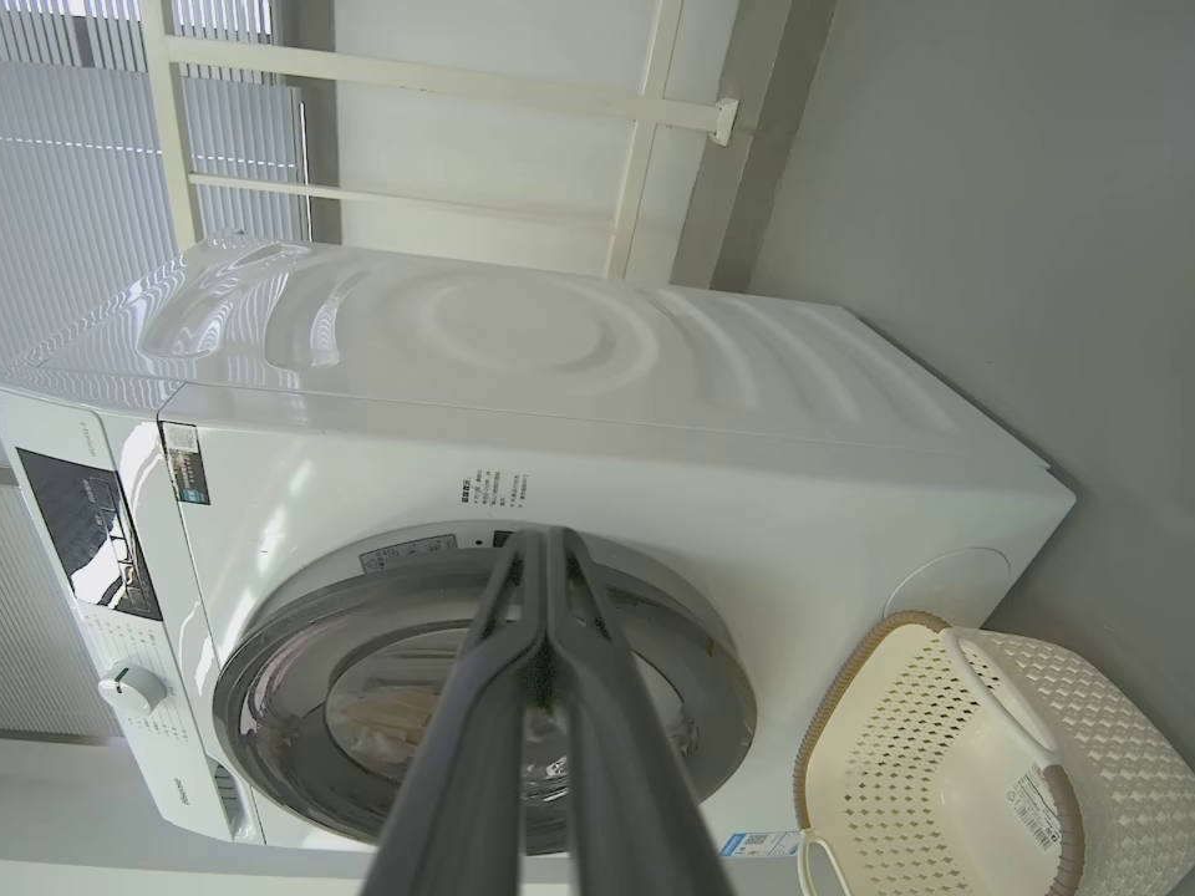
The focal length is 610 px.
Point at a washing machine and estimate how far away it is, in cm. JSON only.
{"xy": [600, 411], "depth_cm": 46.8}
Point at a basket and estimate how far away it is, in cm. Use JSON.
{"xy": [987, 758], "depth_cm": 54.5}
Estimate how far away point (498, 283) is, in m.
0.707
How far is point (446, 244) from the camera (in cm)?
128.3
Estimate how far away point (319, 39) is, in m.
1.078
